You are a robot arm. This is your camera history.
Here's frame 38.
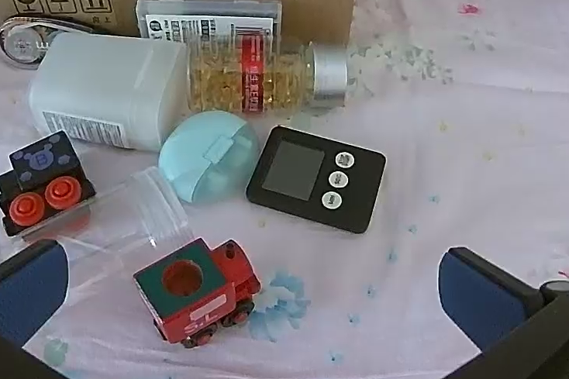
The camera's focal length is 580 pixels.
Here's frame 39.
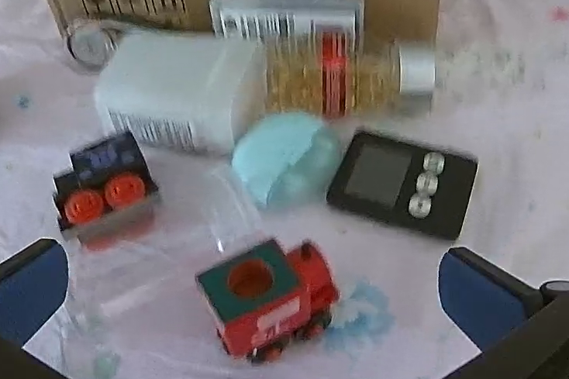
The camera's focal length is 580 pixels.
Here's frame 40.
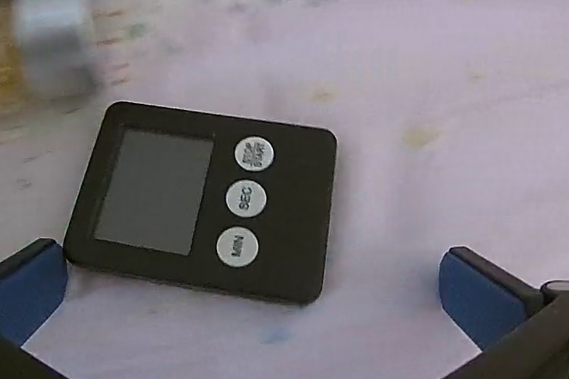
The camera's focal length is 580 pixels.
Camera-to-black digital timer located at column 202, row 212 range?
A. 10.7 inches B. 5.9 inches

B

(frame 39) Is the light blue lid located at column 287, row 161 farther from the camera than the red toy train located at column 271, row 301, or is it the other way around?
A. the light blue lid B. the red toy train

A

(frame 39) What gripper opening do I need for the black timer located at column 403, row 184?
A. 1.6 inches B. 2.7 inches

B

